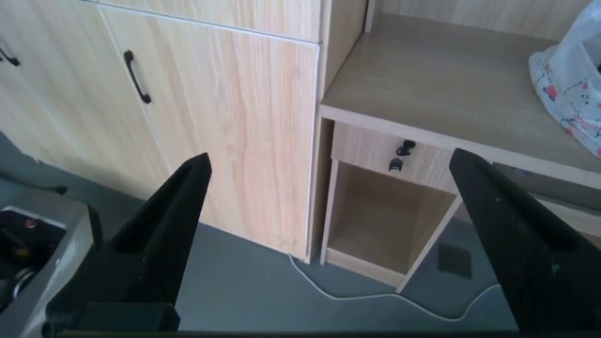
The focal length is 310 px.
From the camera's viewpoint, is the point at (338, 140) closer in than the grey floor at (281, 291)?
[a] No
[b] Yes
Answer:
[b]
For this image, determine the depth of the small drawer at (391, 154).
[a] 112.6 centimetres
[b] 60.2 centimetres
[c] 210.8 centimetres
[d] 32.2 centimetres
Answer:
[b]
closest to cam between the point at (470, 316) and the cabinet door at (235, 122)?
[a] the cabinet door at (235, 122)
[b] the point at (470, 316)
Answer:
[a]
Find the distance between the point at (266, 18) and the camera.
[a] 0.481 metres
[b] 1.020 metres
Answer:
[a]
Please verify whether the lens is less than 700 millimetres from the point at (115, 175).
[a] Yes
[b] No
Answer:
[b]
